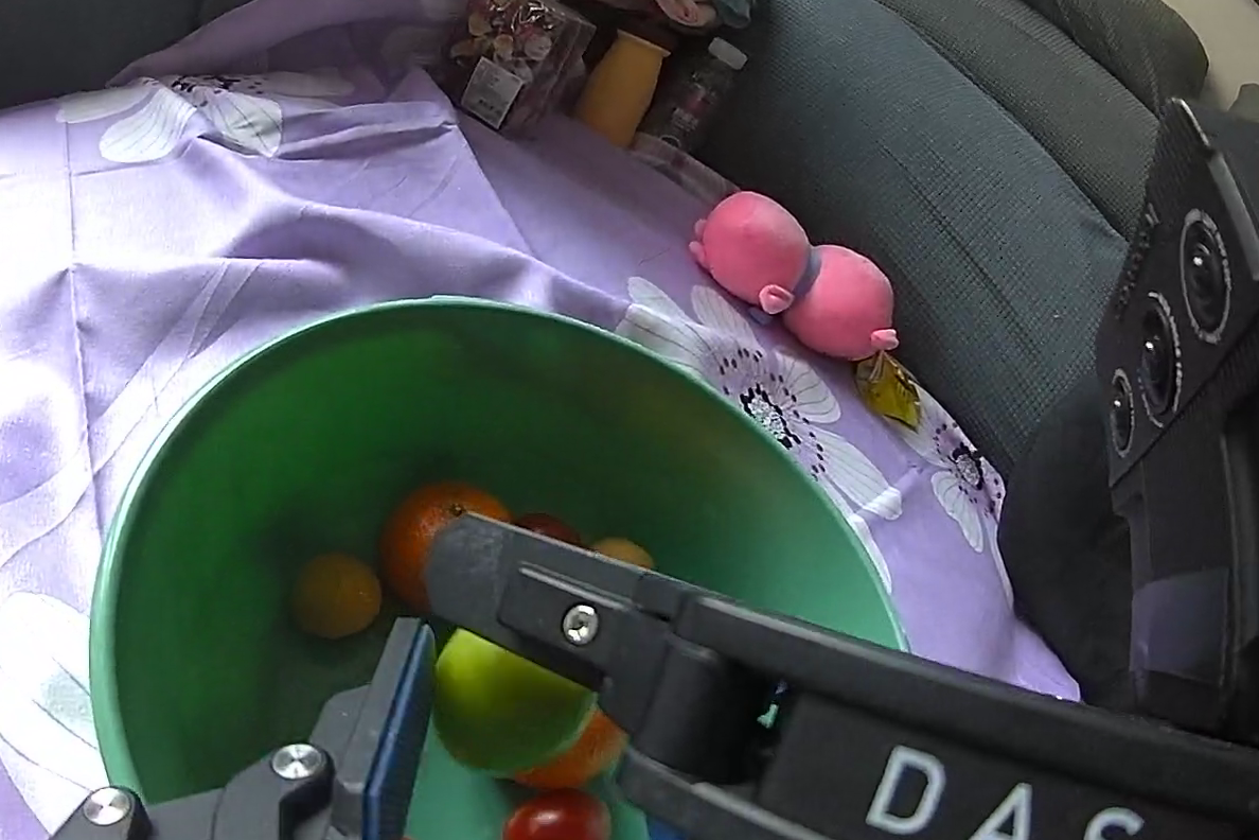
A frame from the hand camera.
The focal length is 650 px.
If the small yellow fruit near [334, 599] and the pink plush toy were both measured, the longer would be the pink plush toy.
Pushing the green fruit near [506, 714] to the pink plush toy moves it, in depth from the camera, farther
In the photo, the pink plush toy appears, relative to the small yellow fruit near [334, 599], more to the right.
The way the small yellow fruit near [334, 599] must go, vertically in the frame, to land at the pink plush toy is up.
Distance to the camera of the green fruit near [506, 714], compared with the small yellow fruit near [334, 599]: closer.
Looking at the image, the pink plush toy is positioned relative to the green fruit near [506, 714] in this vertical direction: up.
